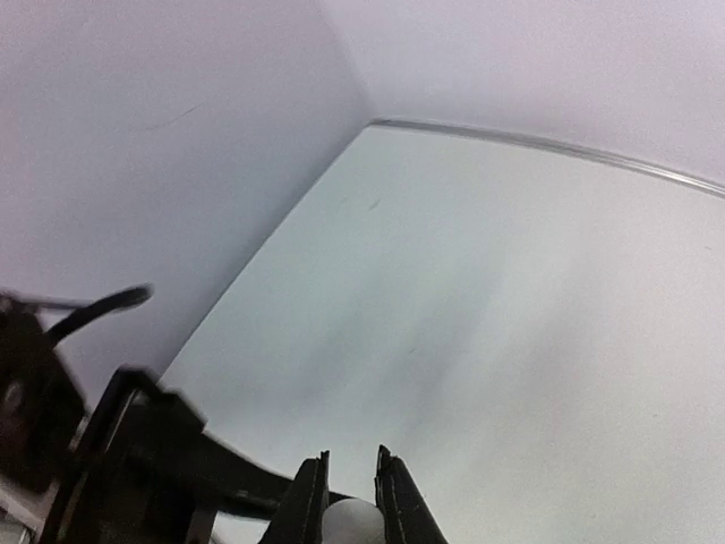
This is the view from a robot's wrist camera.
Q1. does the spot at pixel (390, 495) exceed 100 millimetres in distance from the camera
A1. no

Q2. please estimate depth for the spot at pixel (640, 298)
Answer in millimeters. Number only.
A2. 359

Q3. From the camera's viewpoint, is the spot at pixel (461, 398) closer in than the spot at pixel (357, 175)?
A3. yes

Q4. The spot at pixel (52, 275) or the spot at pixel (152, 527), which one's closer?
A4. spot at pixel (152, 527)

